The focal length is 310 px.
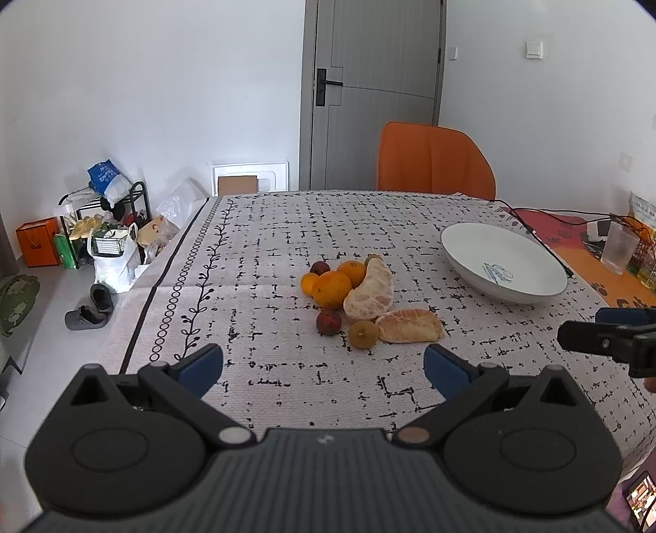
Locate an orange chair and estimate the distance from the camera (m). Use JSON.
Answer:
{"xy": [435, 162], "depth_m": 0.945}

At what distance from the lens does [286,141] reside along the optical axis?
1688 mm

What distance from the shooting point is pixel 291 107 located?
1577 millimetres

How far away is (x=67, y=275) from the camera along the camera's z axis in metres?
1.547

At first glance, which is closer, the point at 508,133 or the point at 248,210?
the point at 248,210

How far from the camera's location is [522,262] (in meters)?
0.416

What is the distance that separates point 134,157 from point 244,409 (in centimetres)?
195.1

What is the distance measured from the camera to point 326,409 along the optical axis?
221 millimetres

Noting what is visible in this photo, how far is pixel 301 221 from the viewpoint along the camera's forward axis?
1.697 feet

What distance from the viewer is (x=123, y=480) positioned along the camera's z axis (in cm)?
3.8

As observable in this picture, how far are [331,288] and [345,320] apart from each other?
0.037 meters

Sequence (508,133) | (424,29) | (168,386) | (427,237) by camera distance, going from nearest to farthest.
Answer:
(168,386), (427,237), (508,133), (424,29)

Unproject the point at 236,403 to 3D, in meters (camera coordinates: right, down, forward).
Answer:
(-0.070, 0.102, 0.217)

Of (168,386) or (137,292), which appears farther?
(137,292)

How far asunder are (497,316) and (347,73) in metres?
1.702

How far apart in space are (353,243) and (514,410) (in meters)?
0.392

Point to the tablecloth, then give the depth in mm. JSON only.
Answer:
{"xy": [263, 246], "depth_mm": 431}

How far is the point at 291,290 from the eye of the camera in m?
0.353

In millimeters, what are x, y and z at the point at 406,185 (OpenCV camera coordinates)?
(250, -272, 889)
